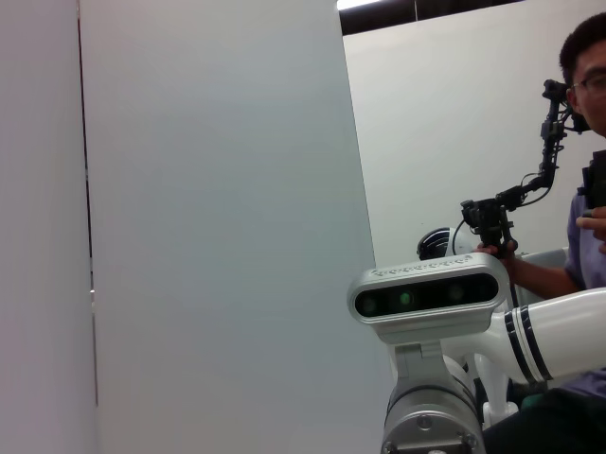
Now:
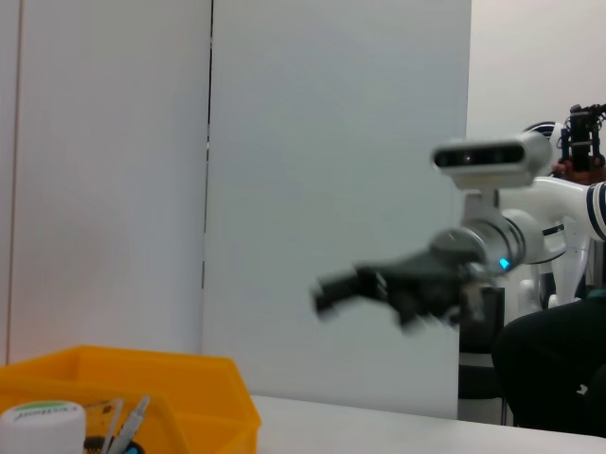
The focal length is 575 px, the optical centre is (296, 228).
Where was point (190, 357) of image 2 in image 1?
out of view
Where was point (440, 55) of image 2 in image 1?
[335, 188]
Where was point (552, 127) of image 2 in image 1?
[447, 232]
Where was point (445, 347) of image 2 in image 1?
out of view
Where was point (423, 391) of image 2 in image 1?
out of view
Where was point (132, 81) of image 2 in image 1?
out of view
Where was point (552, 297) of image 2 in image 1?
[485, 405]
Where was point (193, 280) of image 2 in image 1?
out of view
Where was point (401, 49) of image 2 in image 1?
[294, 186]
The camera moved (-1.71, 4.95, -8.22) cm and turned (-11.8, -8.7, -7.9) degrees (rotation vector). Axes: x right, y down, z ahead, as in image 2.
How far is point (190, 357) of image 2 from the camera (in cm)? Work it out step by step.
Same point in image 1: out of view, so can't triangulate
Estimated depth ≈ 59.8 cm
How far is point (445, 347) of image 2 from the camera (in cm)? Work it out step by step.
Same point in image 1: out of view, so can't triangulate
Estimated depth ≈ 82.8 cm
